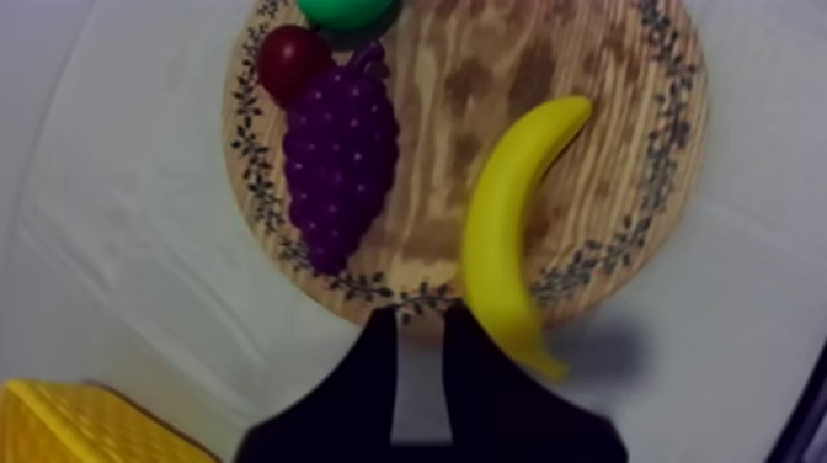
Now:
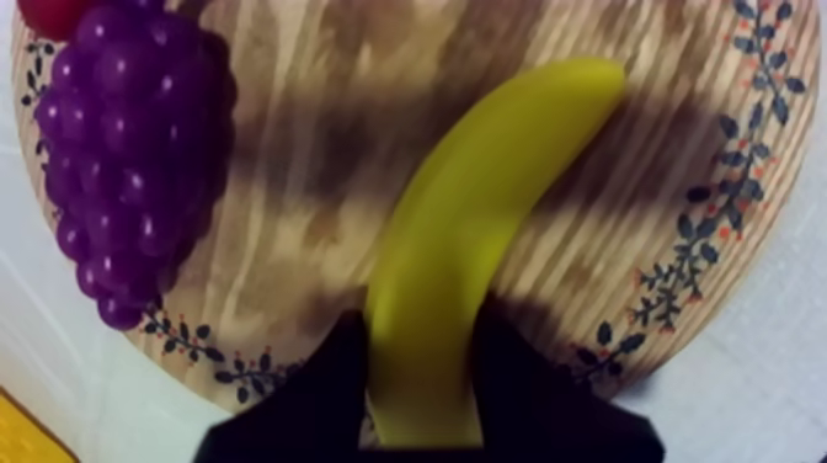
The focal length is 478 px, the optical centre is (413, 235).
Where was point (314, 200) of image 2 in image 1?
[450, 180]
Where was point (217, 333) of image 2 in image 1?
[388, 275]
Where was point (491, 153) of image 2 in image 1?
[542, 124]
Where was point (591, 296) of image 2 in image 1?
[611, 201]
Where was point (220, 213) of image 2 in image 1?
[390, 199]
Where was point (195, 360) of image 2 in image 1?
[369, 300]
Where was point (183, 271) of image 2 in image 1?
[363, 239]
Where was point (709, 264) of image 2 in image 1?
[671, 169]
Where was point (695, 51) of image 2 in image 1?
[633, 67]
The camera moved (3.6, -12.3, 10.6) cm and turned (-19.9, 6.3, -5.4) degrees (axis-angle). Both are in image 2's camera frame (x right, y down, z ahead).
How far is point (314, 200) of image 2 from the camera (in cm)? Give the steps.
Match in image 1: (450, 180)
Lens distortion: small
With the camera's turn undone = (450, 180) rotated by (19.9, -6.3, 5.4) degrees = (412, -1)
Disparity in y = -1 − 200 = -201 px
Pixels from centre = -1 − 235 = -236 px
Depth = (focal length × move down − pixels from centre × move ahead) / disparity = (478 × (-12.3) − (-236) × 10.6) / (-201) = (-5879.4 − (-2501.6)) / (-201) = -3377.8 / (-201) = 16.8 cm
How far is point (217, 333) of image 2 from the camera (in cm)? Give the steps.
Match in image 1: (388, 275)
Lens distortion: too large to triangulate
Depth by eye ≈ 18.5 cm
